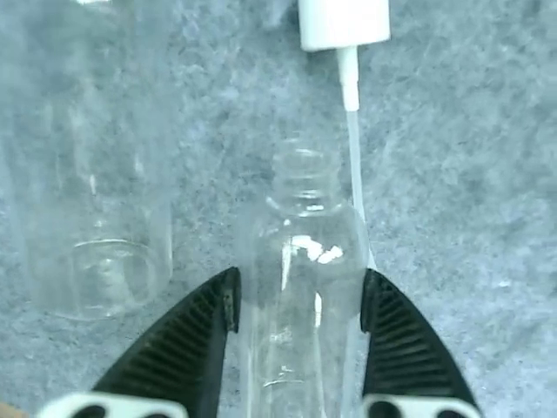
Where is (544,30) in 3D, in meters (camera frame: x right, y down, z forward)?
(0.072, -0.050, 0.110)

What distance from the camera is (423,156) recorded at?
5.01 inches

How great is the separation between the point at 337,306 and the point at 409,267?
0.031m

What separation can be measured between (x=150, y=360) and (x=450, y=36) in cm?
11.4

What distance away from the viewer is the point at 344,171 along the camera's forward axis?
129mm

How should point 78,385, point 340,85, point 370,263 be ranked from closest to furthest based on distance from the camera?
point 340,85, point 370,263, point 78,385

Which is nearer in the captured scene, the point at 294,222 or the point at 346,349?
the point at 294,222

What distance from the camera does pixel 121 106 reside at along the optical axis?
0.121 m

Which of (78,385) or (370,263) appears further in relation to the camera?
(78,385)

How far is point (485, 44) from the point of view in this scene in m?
0.112

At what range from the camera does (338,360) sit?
150 mm

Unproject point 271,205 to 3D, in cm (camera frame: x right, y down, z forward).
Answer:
(-0.6, -0.1, 12.8)

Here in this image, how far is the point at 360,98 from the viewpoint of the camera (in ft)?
0.391

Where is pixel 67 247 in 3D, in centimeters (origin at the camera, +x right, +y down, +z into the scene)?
(-8.1, 1.4, 14.5)

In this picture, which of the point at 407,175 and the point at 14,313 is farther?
the point at 14,313

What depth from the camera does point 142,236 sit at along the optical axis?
142 millimetres

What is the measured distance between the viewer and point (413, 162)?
0.420 feet

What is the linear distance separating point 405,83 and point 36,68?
0.109m

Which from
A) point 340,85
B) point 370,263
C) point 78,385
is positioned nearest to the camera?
point 340,85

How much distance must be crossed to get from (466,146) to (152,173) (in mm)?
102

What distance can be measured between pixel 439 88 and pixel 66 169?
0.399 feet

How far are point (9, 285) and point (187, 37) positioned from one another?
0.120 m

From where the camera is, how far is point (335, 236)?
13.0 cm
